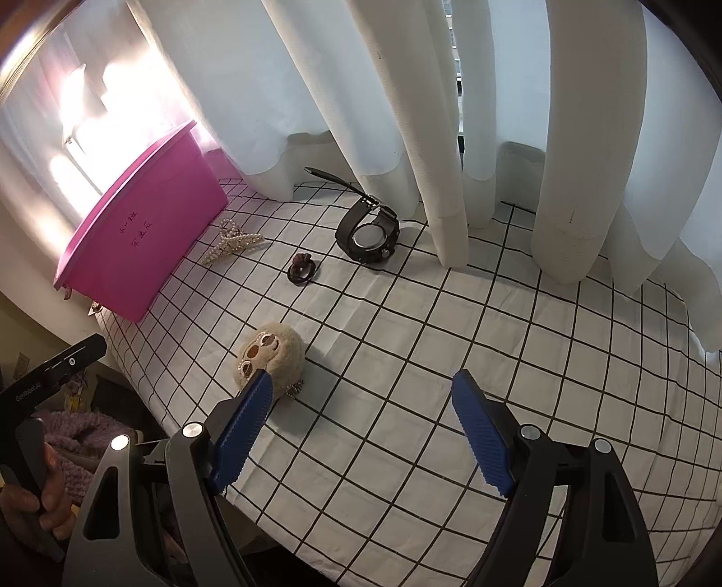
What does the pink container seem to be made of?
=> Plastic
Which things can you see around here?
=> A pink bin, a watch, a beaded hair clip, a small dark round object, a fuzzy beige item, curtains and gripper fingers
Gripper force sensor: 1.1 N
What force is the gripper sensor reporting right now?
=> The gripper force sensor is reading 1.1 N.
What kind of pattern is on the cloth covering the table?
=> It has a grid of thin black lines on a white background.
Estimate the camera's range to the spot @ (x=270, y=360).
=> Around 22.8 cm
